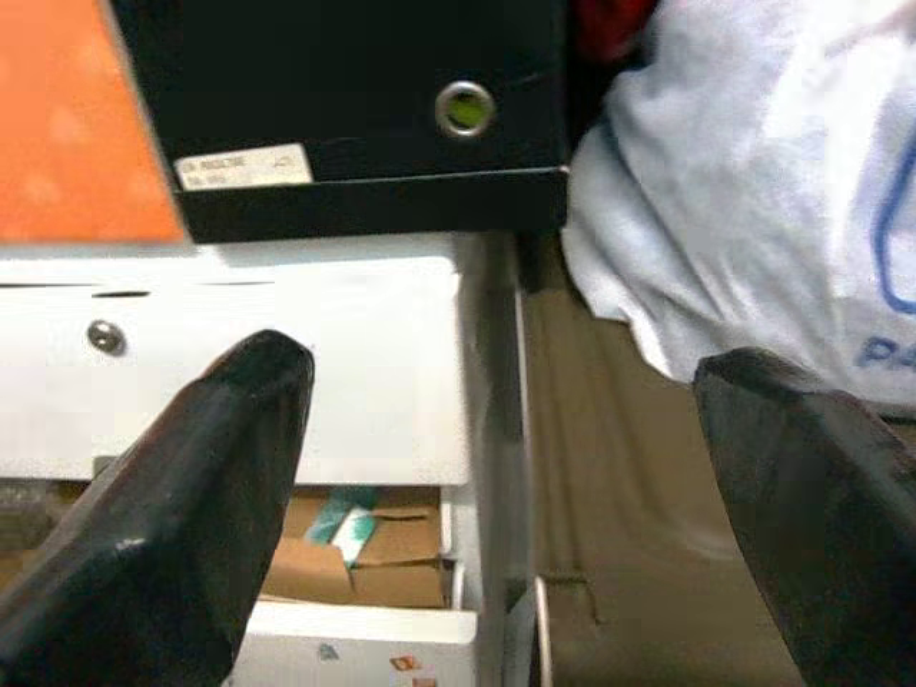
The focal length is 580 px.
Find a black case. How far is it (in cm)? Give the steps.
Location: (359, 99)
Opposite edges: (150, 121), (571, 121)
Size in the image = 571 - 150 = 421 px
Physical size ~ 19.4 cm
Distance = focal length * physical size / size in the image = 580 * 19.4 / 421 = 26.7 cm
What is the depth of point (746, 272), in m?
0.24
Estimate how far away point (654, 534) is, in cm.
20.2
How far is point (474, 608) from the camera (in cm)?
47.7
